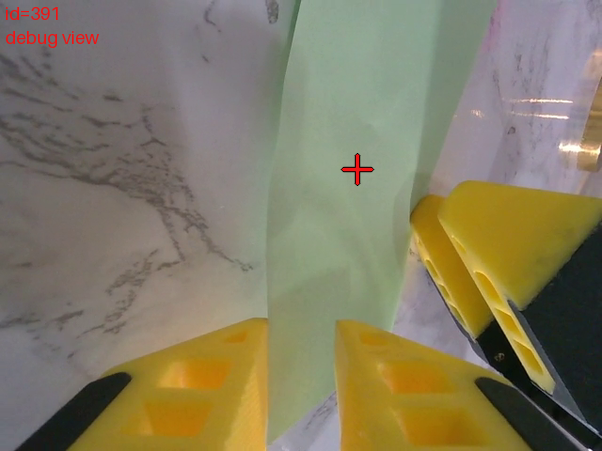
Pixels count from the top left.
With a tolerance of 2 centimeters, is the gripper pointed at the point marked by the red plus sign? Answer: No.
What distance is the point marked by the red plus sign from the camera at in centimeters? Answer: Depth: 11.8 centimeters.
